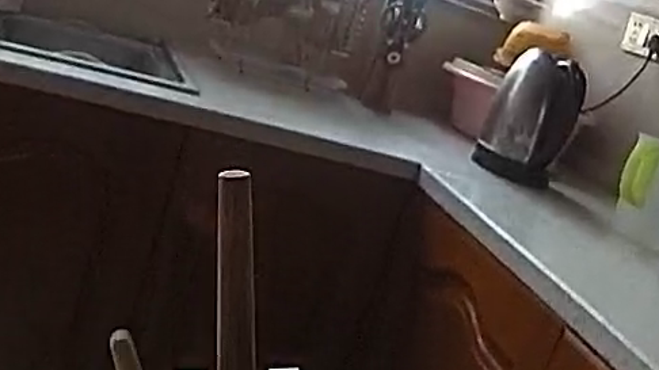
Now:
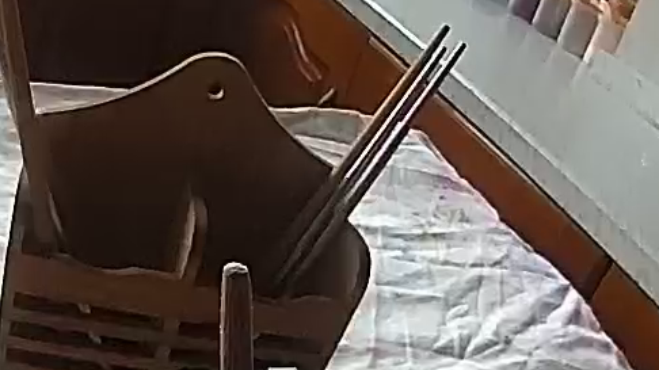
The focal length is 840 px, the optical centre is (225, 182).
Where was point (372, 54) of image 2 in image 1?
[563, 349]
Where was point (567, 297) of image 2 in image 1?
out of view
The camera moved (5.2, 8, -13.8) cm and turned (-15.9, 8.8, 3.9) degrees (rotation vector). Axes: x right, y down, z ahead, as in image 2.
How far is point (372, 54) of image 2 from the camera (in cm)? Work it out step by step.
In image 1: (563, 349)
Lens distortion: too large to triangulate
Estimated depth ≈ 103.8 cm
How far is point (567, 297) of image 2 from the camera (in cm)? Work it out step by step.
In image 1: out of view, so can't triangulate
Estimated depth ≈ 64.3 cm
